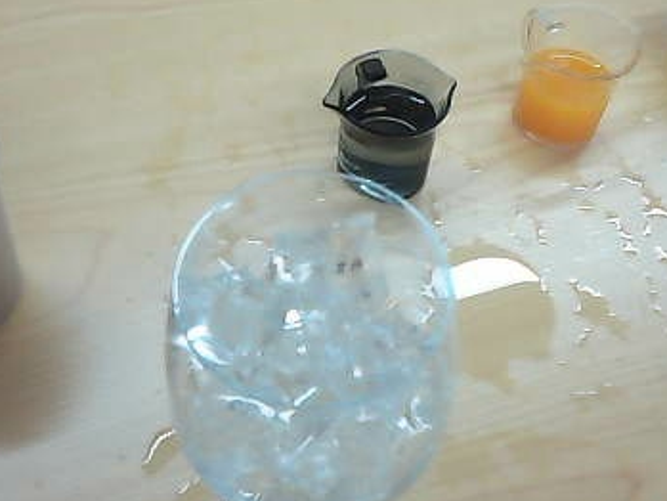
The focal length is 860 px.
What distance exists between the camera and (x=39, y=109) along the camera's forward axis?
1.597ft

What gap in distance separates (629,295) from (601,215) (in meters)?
0.050

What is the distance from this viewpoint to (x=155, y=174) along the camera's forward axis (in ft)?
1.527

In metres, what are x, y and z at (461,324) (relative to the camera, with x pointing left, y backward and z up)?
(-0.063, -0.423, -0.036)

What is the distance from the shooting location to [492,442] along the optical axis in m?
0.390

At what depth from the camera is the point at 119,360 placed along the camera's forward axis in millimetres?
405

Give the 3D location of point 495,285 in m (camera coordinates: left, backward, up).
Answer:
(-0.082, -0.436, -0.018)

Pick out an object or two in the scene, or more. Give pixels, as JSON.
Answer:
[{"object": "ice cubes", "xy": [301, 387]}]

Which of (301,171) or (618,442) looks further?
(301,171)

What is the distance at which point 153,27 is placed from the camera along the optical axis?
52.8 cm

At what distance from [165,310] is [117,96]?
0.145 metres

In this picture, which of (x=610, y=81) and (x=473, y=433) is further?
(x=610, y=81)

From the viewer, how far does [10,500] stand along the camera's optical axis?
369 mm

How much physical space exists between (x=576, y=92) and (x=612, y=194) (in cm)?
6.0

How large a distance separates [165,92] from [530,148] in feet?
0.694

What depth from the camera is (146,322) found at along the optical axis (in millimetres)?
416

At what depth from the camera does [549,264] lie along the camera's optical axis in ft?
1.459

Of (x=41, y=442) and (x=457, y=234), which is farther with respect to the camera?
(x=457, y=234)
